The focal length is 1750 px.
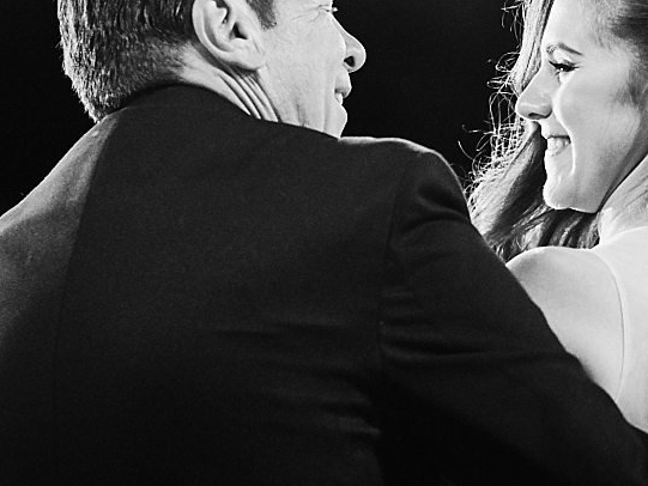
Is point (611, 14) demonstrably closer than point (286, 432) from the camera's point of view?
No

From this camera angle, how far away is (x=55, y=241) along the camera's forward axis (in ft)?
4.93

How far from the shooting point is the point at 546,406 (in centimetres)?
140

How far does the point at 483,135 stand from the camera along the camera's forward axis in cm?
222

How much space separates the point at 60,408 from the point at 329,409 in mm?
224

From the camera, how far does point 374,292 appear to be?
142 cm

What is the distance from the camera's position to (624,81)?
1.78 meters

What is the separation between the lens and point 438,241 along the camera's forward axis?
1.42 m

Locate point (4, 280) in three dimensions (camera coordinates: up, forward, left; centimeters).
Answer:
(-3, 153, 28)

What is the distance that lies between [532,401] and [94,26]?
0.55 meters

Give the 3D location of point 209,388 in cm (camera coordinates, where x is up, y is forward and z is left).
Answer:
(-12, 143, 9)

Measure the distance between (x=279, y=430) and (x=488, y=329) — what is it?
0.61 feet

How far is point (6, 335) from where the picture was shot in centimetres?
151

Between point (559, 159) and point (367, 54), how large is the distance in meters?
0.35

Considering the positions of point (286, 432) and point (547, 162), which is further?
point (547, 162)

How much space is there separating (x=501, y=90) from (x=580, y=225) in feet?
0.94

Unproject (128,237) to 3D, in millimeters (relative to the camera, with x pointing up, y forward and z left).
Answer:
(5, 1470, 162)

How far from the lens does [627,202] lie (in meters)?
1.79

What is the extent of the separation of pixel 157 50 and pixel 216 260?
25 cm

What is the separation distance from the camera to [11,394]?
1.50 m
